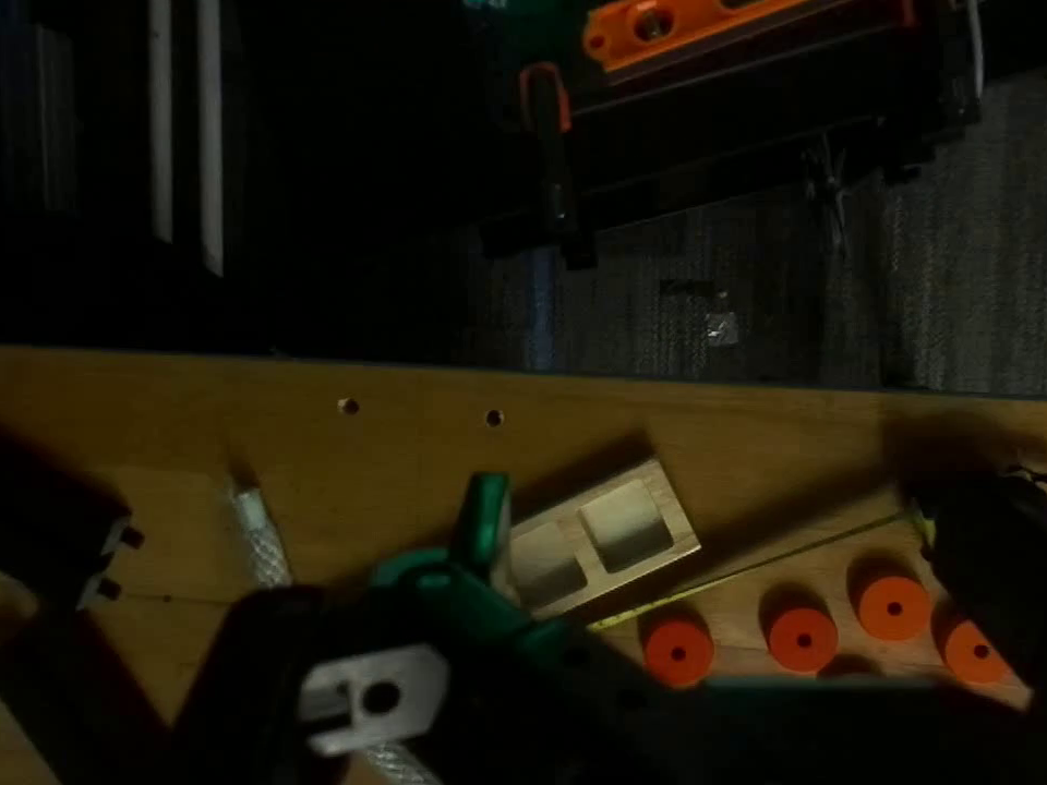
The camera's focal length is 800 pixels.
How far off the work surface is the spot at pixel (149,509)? 0 mm
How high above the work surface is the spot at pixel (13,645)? 15 mm
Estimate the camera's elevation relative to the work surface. 424 mm
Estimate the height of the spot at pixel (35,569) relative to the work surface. 26 mm
